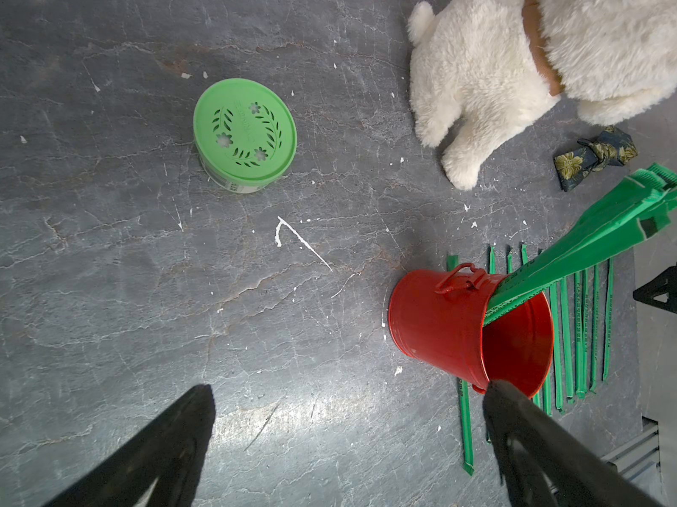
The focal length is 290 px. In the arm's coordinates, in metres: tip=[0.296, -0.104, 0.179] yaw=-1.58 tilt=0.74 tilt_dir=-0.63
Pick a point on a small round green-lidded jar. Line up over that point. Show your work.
Small round green-lidded jar: at (245, 131)
Where the gripper would land: (259, 327)
Gap right in the image ~ -0.023 m
Gap up in the image ~ 0.131 m
Image right, in the arm's axes = (cos(yaw), sin(yaw)) = (cos(-1.58), sin(-1.58)) = (-0.009, -1.000)
Image up, in the arm's axes = (-sin(yaw), cos(yaw)) = (1.000, -0.009)
Move = gap right * image right + gap up * image up = -0.023 * (-0.009, -1.000) + 0.131 * (1.000, -0.009) = (0.131, 0.022) m
Target = tip + move = (0.296, -0.104) + (0.131, 0.022) = (0.427, -0.082) m
Distance to move = sqrt(0.131**2 + 0.022**2) = 0.133 m
Lined up to begin with (within 0.02 m)? 0.133 >= 0.02, so no
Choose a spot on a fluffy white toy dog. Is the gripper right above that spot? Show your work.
Fluffy white toy dog: at (624, 47)
Where the gripper would land: (259, 327)
Gap right in the image ~ 0.217 m
Gap up in the image ~ 0.193 m
Image right, in the arm's axes = (cos(yaw), sin(yaw)) = (cos(-1.58), sin(-1.58)) = (-0.009, -1.000)
Image up, in the arm's axes = (-sin(yaw), cos(yaw)) = (1.000, -0.009)
Move = gap right * image right + gap up * image up = 0.217 * (-0.009, -1.000) + 0.193 * (1.000, -0.009) = (0.191, -0.219) m
Target = tip + move = (0.296, -0.104) + (0.191, -0.219) = (0.487, -0.323) m
Distance to move = sqrt(0.191**2 + (-0.219)**2) = 0.291 m
Lined up (within 0.02 m)? 0.291 >= 0.02, so no
